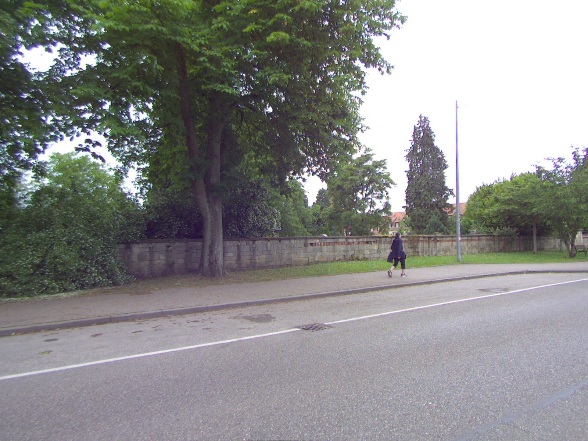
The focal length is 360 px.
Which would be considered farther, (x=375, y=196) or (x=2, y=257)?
(x=375, y=196)

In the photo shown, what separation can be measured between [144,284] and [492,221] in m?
29.5

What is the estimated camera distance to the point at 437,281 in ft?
39.4

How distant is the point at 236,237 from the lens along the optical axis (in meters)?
15.3

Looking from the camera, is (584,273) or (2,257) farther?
(584,273)

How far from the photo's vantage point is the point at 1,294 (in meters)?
8.65

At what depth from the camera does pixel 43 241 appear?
9.33 m

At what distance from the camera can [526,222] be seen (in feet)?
100.0

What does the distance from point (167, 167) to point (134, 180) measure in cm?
171

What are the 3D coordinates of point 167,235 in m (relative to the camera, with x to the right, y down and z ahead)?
(-5.09, 0.55, 14.28)

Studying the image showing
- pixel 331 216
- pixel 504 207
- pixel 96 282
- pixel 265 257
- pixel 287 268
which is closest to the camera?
pixel 96 282

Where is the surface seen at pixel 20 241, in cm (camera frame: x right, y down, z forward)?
(-714, 53, 917)

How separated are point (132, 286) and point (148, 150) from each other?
8.62 metres

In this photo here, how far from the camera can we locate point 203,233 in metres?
12.8

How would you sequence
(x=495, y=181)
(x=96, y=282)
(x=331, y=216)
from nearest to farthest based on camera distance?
(x=96, y=282) → (x=495, y=181) → (x=331, y=216)

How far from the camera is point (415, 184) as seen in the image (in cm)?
5624

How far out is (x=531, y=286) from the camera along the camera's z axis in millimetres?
10569

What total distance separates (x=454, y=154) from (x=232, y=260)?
41.6 feet

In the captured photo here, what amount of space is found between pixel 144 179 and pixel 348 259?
10.2 meters

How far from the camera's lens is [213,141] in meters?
13.1

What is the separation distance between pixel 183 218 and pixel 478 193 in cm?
2861

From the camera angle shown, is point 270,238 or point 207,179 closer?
point 207,179

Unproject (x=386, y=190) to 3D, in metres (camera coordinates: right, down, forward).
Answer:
(14.19, -4.44, 56.69)
